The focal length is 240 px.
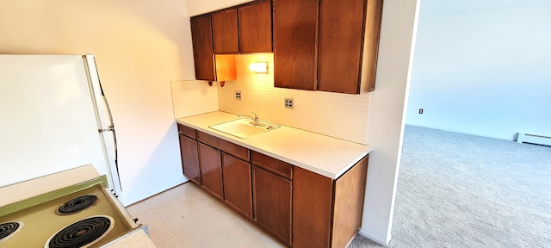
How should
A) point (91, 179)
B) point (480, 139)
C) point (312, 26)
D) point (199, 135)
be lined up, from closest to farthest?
point (91, 179) < point (312, 26) < point (199, 135) < point (480, 139)

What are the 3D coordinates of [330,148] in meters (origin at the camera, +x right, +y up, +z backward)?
(0.44, -0.20, -1.91)

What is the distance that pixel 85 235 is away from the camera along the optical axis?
101cm

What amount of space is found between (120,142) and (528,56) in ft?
21.3

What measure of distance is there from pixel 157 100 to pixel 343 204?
2.26m

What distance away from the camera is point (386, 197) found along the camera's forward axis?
75.5 inches

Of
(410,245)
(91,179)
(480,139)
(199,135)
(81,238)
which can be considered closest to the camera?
(81,238)

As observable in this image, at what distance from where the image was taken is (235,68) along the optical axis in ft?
9.54

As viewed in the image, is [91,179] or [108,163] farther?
[108,163]

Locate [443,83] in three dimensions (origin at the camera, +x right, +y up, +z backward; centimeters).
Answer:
(360, 86, -507)

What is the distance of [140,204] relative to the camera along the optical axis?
8.95ft

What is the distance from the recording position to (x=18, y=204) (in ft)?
3.93

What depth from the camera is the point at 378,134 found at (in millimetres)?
1869

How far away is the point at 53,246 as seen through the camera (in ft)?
3.08

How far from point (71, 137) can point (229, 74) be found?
167cm

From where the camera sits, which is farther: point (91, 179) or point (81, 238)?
point (91, 179)

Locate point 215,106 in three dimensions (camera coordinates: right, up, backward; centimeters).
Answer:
(-83, 25, -331)

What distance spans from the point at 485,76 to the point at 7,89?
6.50 m

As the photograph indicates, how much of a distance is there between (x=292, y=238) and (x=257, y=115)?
1.39 m

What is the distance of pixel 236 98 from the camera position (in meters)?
3.03

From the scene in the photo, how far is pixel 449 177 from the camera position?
3.24 meters

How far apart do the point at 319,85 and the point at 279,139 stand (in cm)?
62

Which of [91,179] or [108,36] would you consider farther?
[108,36]
